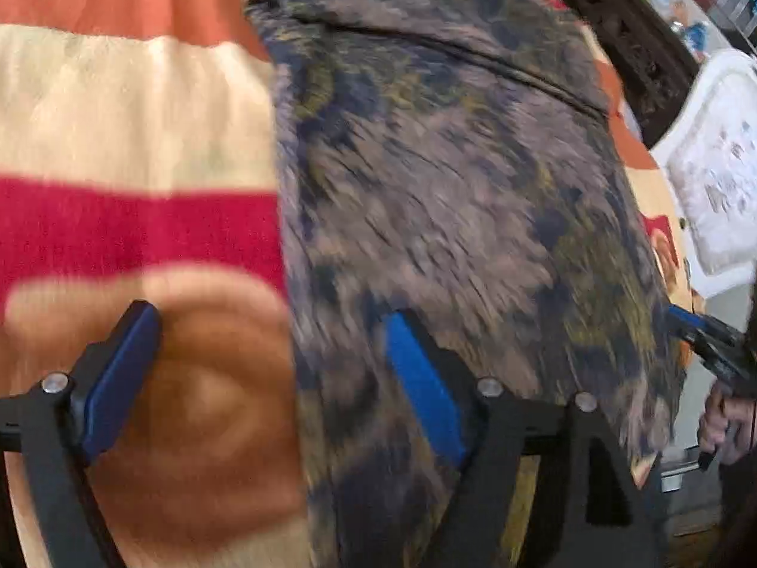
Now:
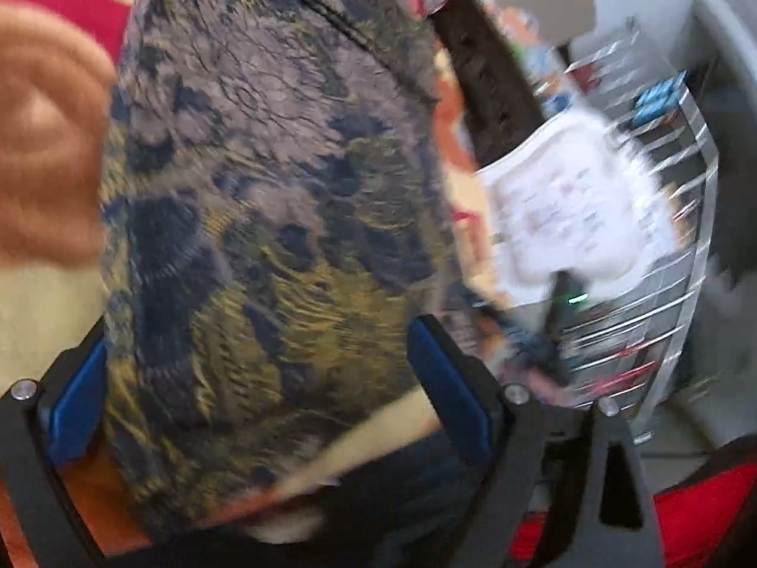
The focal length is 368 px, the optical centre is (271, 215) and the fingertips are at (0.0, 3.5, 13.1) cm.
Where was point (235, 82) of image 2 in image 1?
[426, 241]
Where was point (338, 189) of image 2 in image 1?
[549, 325]
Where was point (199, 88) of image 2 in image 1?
[390, 283]
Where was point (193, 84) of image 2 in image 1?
[384, 284]
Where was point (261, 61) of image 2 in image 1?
[446, 187]
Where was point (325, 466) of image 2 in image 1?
out of view
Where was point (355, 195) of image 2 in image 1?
[564, 316]
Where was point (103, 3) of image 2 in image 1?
[239, 208]
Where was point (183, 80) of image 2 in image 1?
[371, 286]
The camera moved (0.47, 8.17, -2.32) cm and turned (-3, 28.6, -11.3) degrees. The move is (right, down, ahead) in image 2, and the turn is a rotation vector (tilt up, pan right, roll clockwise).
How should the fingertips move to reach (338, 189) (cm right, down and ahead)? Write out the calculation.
Same point in image 1: (549, 325)
Lens distortion: too large to triangulate
Estimated depth ≈ 22.0 cm
Right of the camera = (x - centre x) × depth / focal length = (338 - 271) × 22.0 / 368 = 4.0 cm
Down from the camera = (y - centre y) × depth / focal length = (189 - 215) × 22.0 / 368 = -1.6 cm
Offset = (right, down, depth) - fingertips = (4.0, -1.6, 22.0) - (0.0, 3.5, 13.1) = (4.0, -5.1, 8.9) cm
Would closing now pinch that exact spot? no
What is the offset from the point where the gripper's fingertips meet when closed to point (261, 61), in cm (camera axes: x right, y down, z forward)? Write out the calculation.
Same point in image 1: (446, 187)
Lens distortion: too large to triangulate
Estimated depth ≈ 21.0 cm
Right of the camera ≈ -0.6 cm
Down from the camera ≈ -9.4 cm
Offset = (right, down, depth) - fingertips = (-0.6, -9.4, 21.0) - (0.0, 3.5, 13.1) = (-0.6, -12.9, 7.9) cm
Would closing now pinch that exact spot? no
